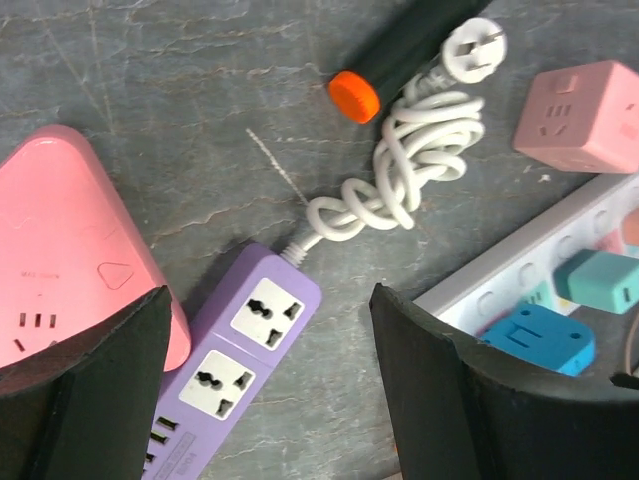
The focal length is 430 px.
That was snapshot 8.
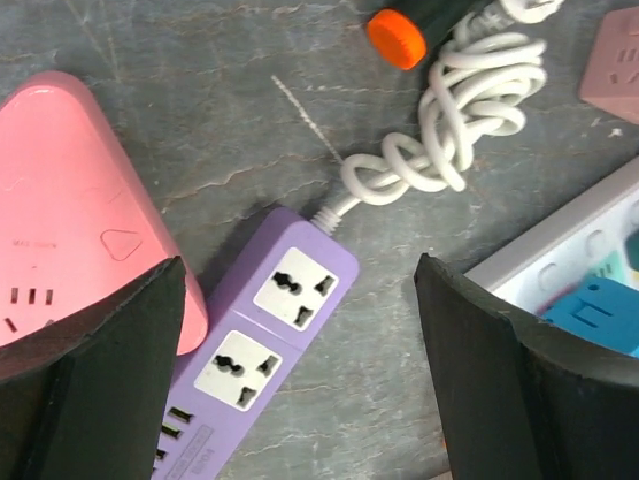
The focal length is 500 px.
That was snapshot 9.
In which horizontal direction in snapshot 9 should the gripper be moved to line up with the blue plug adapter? right
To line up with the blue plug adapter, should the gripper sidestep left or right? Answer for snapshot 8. right
